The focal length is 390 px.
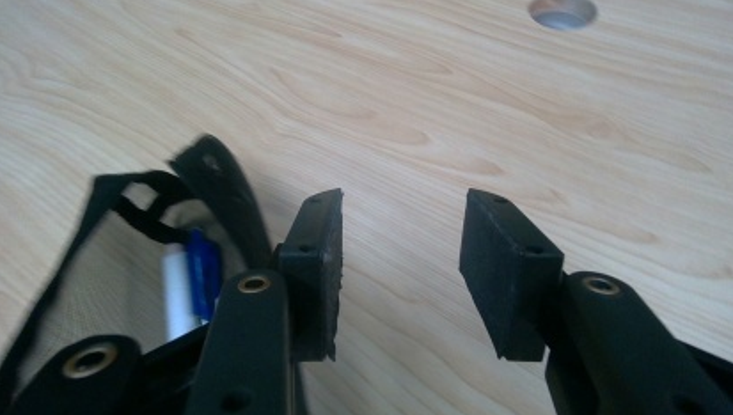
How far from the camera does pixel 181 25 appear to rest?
345 millimetres

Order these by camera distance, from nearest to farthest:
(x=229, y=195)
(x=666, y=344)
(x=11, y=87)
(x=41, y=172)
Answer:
(x=666, y=344)
(x=229, y=195)
(x=41, y=172)
(x=11, y=87)

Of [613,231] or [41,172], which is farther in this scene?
[41,172]

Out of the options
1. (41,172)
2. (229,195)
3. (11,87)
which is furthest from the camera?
(11,87)

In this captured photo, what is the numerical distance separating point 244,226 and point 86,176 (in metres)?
0.177

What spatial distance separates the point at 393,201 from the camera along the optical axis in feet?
0.737

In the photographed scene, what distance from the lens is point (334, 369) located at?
0.594ft

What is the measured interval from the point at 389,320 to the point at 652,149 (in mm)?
182

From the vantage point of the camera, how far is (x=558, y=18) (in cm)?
29.7

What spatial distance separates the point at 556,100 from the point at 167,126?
0.270 metres

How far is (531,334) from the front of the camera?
7.7 centimetres

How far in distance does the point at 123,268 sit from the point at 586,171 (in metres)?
0.273

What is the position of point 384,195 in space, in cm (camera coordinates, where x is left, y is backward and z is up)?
(-1.0, -22.7, 0.7)

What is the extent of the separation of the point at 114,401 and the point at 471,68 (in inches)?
10.98

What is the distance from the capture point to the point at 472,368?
0.574ft

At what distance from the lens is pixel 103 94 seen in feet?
1.002

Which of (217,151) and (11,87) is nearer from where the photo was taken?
(217,151)

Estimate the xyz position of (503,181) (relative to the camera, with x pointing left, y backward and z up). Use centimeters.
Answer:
(-7.9, -22.4, 1.5)

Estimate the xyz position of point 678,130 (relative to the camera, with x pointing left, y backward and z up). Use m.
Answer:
(-0.186, -0.229, 0.046)

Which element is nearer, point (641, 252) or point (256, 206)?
point (256, 206)

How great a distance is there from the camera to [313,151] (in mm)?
251

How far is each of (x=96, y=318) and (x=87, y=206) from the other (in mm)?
77

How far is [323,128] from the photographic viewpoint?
260mm
